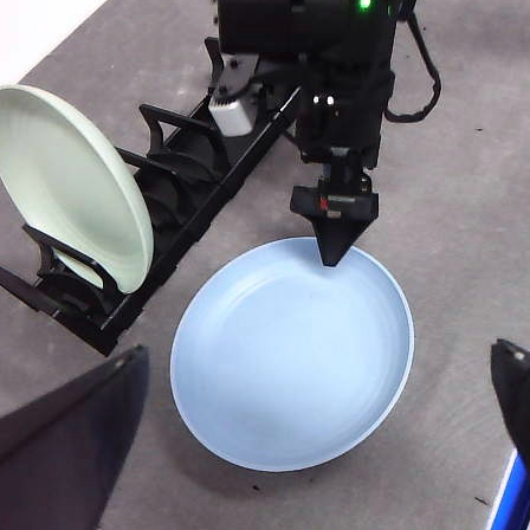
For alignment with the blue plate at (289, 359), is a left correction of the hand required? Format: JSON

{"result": true}

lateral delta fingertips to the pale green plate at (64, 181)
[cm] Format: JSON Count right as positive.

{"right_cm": -23.3}

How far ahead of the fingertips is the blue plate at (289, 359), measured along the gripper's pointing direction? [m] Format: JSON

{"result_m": 0.272}

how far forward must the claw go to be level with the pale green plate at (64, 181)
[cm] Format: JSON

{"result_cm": 36.6}

